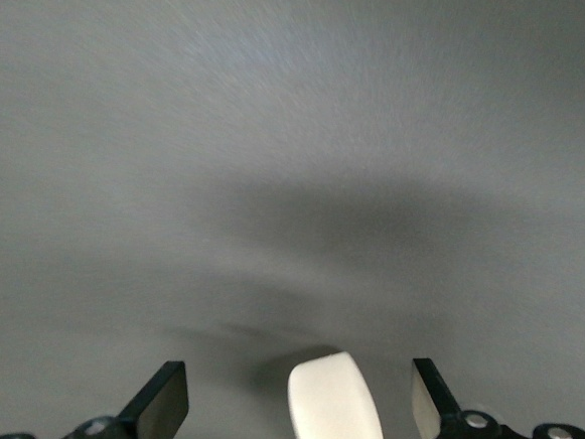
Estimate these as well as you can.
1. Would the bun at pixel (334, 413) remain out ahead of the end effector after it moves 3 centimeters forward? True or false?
False
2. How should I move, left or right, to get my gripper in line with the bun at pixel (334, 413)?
Right
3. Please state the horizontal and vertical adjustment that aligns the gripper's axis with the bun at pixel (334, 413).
Right 1.5 centimeters, down 2.3 centimeters
